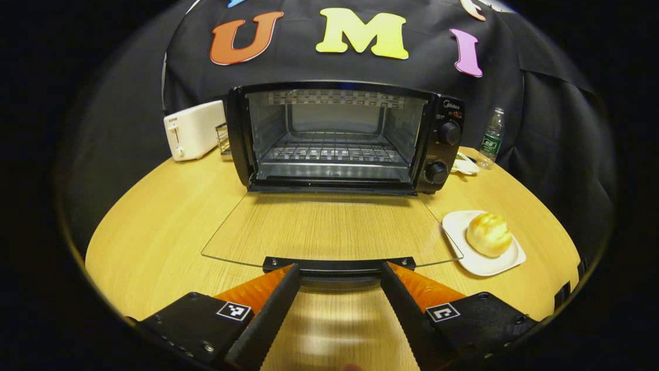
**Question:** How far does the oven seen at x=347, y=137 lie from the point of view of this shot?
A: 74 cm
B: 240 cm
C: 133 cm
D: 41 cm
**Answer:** D

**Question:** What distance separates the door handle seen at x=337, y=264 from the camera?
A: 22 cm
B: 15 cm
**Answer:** B

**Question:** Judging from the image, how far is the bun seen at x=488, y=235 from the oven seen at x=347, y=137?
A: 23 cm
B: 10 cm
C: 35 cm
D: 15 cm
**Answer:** C

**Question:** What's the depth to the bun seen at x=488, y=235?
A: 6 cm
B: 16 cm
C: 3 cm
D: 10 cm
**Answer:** B

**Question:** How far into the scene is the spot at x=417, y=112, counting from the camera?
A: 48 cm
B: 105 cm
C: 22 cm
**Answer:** C

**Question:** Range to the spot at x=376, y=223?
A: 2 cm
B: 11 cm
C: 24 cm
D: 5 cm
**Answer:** C

